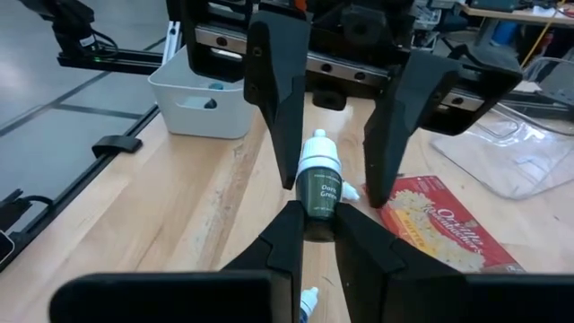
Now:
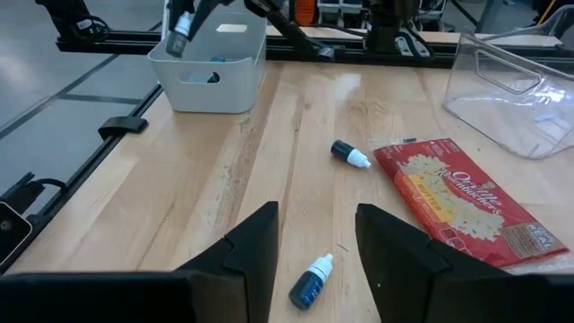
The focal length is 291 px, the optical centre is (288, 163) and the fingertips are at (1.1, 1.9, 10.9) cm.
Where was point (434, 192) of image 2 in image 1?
[419, 228]
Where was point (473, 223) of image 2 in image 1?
[456, 262]
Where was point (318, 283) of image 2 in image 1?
[303, 318]
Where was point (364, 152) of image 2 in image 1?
[353, 184]
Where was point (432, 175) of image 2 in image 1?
[418, 211]
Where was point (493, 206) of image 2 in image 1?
[475, 245]
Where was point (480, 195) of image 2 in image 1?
[463, 233]
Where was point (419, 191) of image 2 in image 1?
[405, 227]
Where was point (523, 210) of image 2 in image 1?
[503, 250]
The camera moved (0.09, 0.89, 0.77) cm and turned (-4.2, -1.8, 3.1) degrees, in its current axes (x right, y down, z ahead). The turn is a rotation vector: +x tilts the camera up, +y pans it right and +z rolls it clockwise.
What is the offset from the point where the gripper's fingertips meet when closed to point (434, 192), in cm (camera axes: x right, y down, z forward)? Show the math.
Match in image 1: (419, 228)
Lens distortion: small
Corrected for the turn = (419, 228) rotated by (4.2, 1.8, -3.1) degrees = (431, 199)
Disparity in y = 199 - 192 = 7 px, too small to triangulate
Estimated depth ≈ 28.8 cm
Right of the camera ≈ 14.6 cm
Down from the camera ≈ 2.9 cm
From the fingertips = (right, down, depth) - fingertips = (14.6, 2.9, 28.8) - (1.1, 1.9, 10.9) = (13.5, 1.0, 17.9) cm
Between the fingers? no
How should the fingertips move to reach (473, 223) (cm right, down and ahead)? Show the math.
Match in image 1: (456, 262)
Lens distortion: small
Corrected for the turn = (456, 262) rotated by (4.2, 1.8, -3.1) degrees = (469, 231)
Disparity in y = 231 - 223 = 8 px, too small to triangulate
Estimated depth ≈ 25.8 cm
Right of the camera ≈ 16.7 cm
Down from the camera ≈ 5.4 cm
From the fingertips = (right, down, depth) - fingertips = (16.7, 5.4, 25.8) - (1.1, 1.9, 10.9) = (15.6, 3.5, 14.9) cm
Between the fingers? no
